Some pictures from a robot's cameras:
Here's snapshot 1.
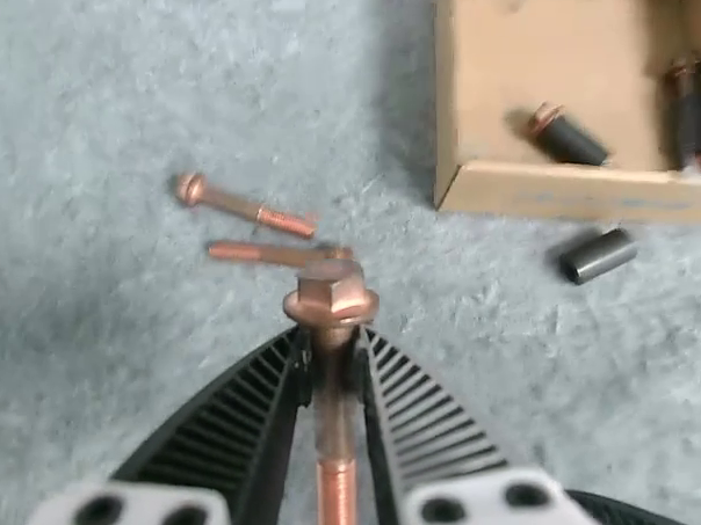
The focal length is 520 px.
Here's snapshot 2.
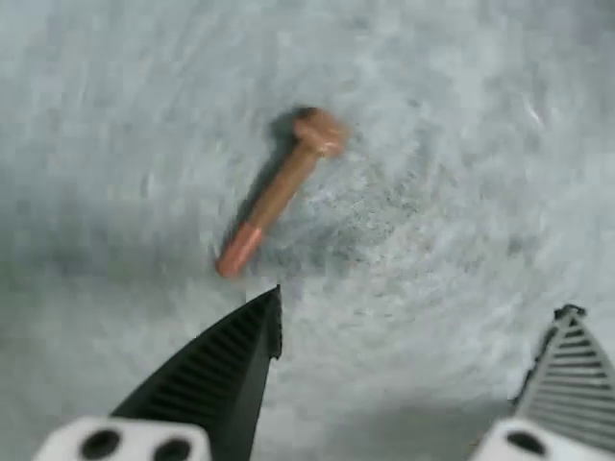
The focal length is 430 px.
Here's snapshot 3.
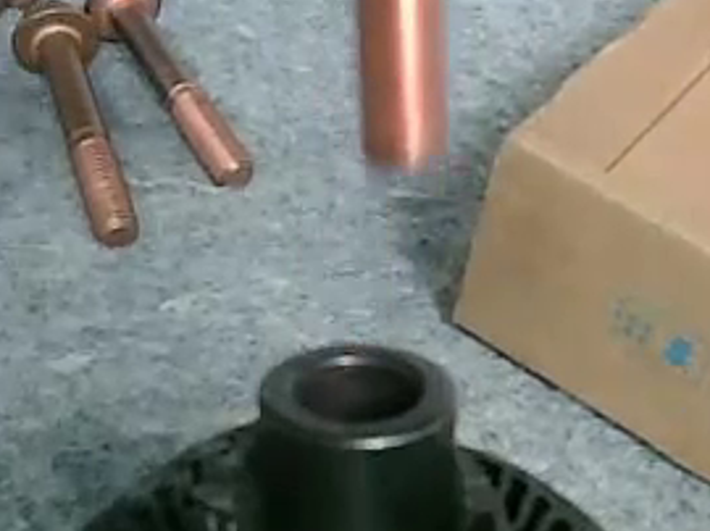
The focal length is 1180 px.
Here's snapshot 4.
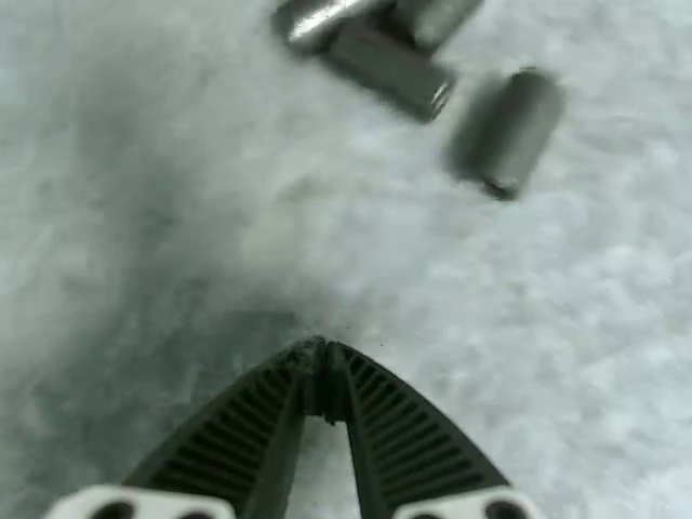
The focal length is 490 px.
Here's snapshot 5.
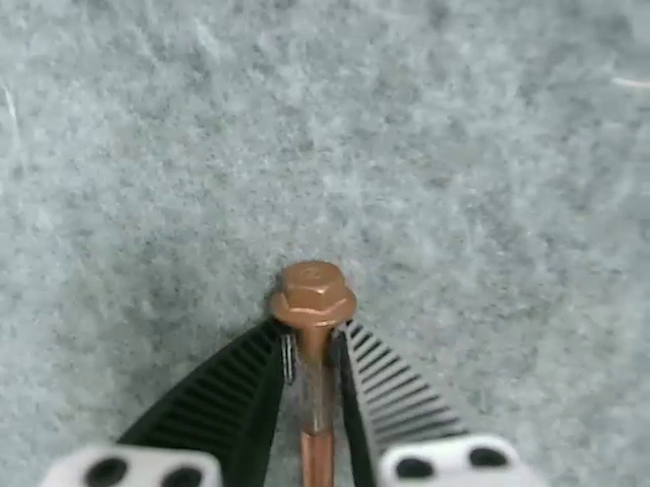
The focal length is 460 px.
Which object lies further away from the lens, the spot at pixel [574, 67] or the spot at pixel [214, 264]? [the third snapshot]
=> Looking at the spot at pixel [574, 67] and the spot at pixel [214, 264], the one further back is the spot at pixel [574, 67].
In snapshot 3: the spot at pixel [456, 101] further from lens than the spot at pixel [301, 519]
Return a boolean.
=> true
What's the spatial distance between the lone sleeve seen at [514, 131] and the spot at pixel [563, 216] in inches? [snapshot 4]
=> Measured in 3D, the distance from the lone sleeve seen at [514, 131] to the spot at pixel [563, 216] is 1.2in.
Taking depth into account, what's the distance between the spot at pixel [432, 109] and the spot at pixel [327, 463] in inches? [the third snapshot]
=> In the real scene, the spot at pixel [432, 109] and the spot at pixel [327, 463] are separated by 1.4in, point to point.
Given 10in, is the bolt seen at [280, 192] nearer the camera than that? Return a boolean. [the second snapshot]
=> true
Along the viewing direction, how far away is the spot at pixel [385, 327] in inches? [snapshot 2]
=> From where the picture was taken, the spot at pixel [385, 327] is about 7.5in away.
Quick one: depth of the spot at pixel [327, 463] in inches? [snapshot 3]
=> The camera depth at the spot at pixel [327, 463] is 4.3in.
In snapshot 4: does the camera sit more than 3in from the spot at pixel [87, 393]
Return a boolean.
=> true
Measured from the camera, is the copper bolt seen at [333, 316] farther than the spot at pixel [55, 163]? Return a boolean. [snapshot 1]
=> false
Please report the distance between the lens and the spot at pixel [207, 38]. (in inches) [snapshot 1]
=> The range from the camera to the spot at pixel [207, 38] is 12.2in.
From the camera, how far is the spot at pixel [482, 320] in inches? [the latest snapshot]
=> From where the picture was taken, the spot at pixel [482, 320] is about 4.4in away.
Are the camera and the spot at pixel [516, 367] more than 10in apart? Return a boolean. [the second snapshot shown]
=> false
